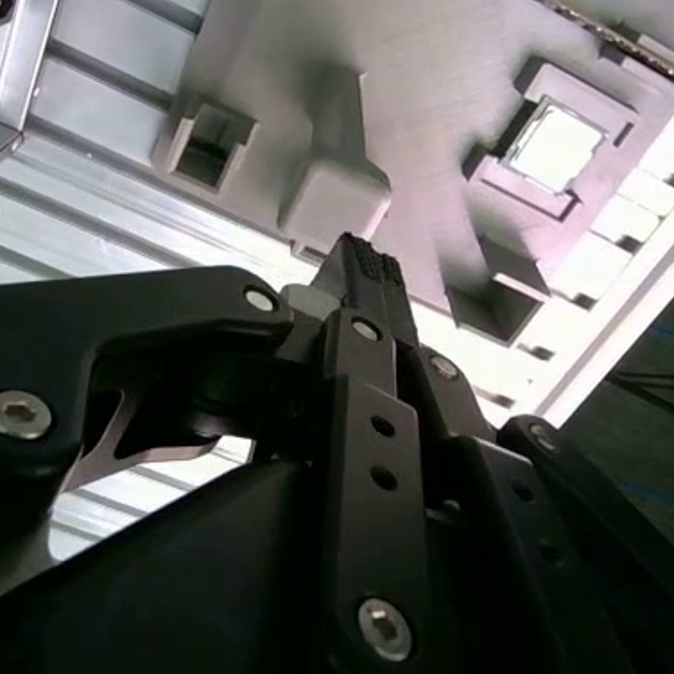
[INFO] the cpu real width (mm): 35
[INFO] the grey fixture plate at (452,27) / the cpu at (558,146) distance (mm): 74
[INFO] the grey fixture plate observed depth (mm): 320
